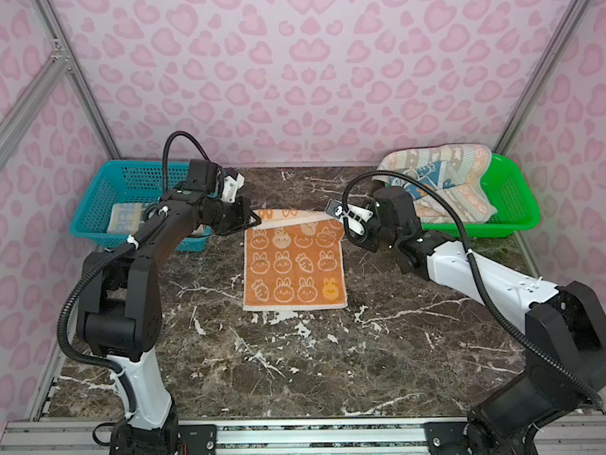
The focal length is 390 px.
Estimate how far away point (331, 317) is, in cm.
91.4
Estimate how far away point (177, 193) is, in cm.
70.9
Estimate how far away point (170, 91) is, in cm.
106.5
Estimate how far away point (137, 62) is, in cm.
99.7
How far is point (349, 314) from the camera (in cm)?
92.0
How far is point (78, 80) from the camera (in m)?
1.00
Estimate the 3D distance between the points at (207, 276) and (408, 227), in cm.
53.5
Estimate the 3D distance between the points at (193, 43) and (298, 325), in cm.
72.7
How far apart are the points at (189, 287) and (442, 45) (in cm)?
87.1
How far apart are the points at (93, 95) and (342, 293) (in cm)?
83.9
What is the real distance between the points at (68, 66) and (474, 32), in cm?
98.7
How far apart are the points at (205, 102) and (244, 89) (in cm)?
12.0
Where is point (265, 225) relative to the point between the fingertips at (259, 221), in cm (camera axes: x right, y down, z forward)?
1.4, 1.0, -0.6
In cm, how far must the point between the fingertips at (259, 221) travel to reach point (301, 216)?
10.1
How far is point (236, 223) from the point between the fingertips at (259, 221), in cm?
10.5
